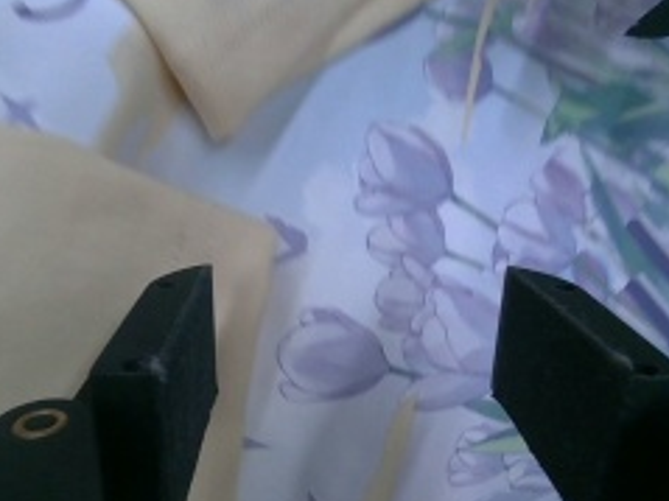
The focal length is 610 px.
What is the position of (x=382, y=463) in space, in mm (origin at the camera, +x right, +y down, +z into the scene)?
(10, 43, 123)

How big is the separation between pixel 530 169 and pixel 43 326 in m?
0.113

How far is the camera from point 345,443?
0.402 ft

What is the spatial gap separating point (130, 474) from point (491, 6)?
14.6 cm

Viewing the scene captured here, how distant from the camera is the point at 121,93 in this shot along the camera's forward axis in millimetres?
134

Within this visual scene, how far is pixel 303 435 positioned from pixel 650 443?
6.8 cm

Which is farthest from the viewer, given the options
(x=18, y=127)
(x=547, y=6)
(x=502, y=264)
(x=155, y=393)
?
(x=547, y=6)

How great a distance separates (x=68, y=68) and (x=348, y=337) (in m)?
0.085

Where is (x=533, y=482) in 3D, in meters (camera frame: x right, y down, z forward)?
(0.041, 0.049, 0.127)

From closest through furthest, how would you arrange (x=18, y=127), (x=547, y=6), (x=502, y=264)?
1. (x=18, y=127)
2. (x=502, y=264)
3. (x=547, y=6)

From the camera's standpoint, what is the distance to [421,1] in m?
0.160

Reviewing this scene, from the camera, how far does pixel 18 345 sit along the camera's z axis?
0.098 metres

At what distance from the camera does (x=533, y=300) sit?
0.090m

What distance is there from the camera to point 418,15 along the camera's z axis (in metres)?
0.159

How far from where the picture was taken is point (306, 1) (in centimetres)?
14.4

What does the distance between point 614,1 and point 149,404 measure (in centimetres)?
16.7

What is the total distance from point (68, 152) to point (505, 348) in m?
0.085

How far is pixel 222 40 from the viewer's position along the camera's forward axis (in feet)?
0.447

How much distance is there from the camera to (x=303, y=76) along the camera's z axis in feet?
0.484

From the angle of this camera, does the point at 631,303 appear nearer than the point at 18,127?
No

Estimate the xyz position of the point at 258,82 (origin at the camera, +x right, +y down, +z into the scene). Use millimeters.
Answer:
(-18, -39, 140)

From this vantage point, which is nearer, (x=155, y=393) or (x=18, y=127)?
(x=155, y=393)

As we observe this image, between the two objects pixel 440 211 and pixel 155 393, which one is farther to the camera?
pixel 440 211
